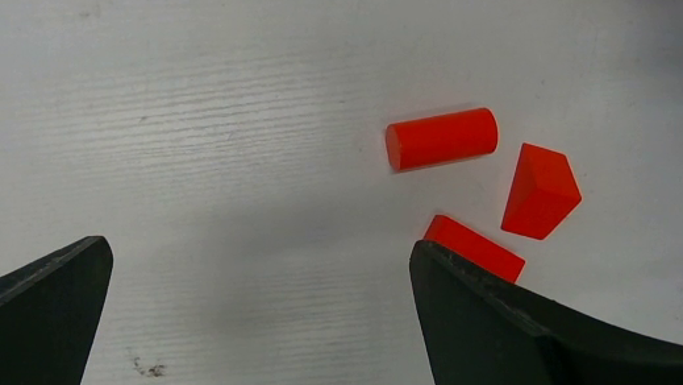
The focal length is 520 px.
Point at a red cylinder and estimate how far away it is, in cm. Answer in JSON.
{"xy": [437, 140], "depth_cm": 24.8}
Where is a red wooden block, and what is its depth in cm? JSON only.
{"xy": [545, 195], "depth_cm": 25.2}
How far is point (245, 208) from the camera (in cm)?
26.6
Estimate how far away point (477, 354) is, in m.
0.102
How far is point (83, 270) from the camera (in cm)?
13.0
